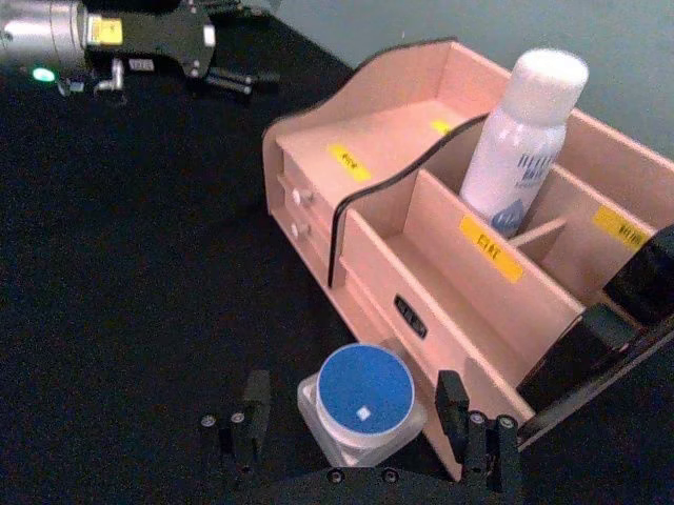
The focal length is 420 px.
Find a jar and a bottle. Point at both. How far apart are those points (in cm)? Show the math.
Jar: pixel (363, 398), depth: about 22.0 cm
Bottle: pixel (521, 140), depth: about 21.8 cm
Gap across the image: about 16.0 cm
Depth gap = 22.0 - 21.8 = 0.2 cm
Straight-line distance = sqrt(gap across the image^2 + depth gap^2) = sqrt(16.0^2 + 0.2^2) = 16.0 cm
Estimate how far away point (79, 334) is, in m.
0.293
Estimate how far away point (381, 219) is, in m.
0.300
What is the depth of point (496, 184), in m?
0.239
